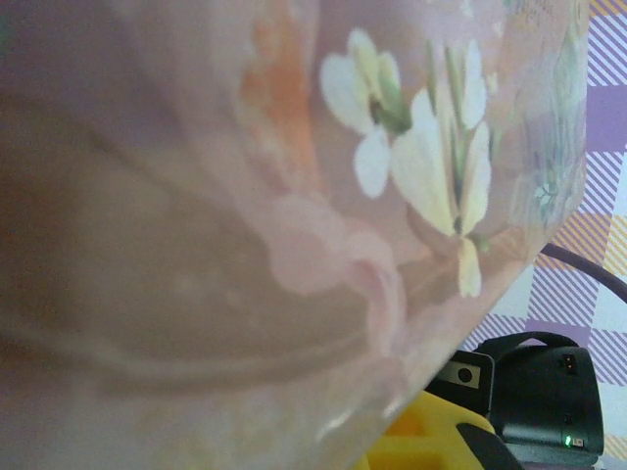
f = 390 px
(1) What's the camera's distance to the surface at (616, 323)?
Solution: 56.6 centimetres
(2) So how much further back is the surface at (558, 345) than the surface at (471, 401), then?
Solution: 5.3 centimetres
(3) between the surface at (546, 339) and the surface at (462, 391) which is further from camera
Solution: the surface at (546, 339)
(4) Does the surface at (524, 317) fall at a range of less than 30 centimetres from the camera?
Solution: no
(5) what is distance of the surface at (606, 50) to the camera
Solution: 50.7 centimetres
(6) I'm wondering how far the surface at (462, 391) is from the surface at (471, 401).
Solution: 0.5 centimetres
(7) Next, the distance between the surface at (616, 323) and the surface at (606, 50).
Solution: 38.7 centimetres
